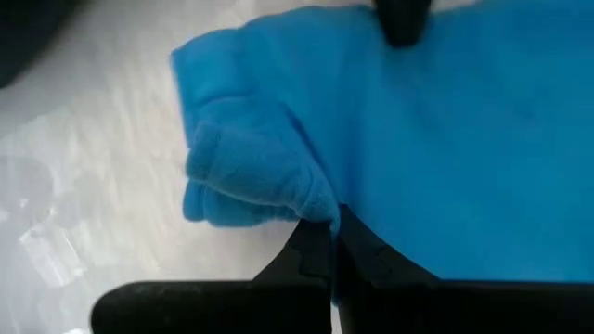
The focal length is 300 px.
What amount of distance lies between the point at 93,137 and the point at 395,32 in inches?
7.37

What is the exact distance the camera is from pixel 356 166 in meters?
0.15

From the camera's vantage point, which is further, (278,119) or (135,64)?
(135,64)

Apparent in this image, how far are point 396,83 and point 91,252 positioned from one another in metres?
0.20

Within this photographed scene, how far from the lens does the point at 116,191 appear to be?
178mm

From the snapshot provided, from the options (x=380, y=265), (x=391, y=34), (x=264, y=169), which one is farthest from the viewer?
(x=391, y=34)

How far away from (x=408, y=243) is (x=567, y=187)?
0.279 ft

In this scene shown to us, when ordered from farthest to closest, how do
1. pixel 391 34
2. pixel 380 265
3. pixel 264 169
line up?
pixel 391 34
pixel 264 169
pixel 380 265

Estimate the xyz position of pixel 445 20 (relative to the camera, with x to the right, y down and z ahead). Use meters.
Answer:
(0.079, -0.079, 0.158)

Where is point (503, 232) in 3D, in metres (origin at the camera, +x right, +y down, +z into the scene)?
(0.106, 0.033, 0.154)

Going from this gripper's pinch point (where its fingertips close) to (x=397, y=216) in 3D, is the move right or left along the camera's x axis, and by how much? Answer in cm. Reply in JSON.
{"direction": "right", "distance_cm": 4.0}

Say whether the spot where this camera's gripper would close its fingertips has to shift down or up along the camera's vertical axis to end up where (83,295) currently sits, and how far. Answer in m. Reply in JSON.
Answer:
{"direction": "down", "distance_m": 0.055}

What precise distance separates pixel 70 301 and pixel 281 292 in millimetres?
200

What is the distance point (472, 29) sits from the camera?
0.16 m

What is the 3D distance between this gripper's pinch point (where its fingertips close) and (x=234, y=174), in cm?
3.7

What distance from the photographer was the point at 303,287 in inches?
1.37

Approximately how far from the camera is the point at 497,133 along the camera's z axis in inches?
6.13

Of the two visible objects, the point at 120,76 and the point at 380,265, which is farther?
the point at 120,76

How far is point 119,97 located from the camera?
0.614ft

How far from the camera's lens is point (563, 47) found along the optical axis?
14.9 centimetres

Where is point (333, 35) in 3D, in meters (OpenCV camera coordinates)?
(0.018, -0.068, 0.154)

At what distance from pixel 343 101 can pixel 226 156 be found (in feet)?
0.23

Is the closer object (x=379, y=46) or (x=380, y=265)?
(x=380, y=265)

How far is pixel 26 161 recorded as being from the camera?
18.8 centimetres

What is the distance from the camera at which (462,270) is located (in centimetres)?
15.3

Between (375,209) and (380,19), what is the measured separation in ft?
0.33

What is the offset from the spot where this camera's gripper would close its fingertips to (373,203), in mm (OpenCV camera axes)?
(27, -1, 41)
